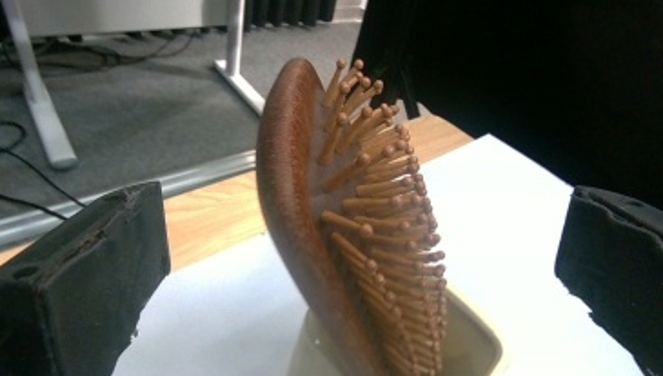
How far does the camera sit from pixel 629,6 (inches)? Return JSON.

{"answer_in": 40.8}

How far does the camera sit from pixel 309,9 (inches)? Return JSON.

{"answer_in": 90.9}

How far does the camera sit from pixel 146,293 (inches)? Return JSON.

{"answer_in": 3.2}

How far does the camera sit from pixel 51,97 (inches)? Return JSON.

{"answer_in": 55.9}

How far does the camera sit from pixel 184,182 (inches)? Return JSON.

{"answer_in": 48.3}

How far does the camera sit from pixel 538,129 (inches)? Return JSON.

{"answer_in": 51.4}

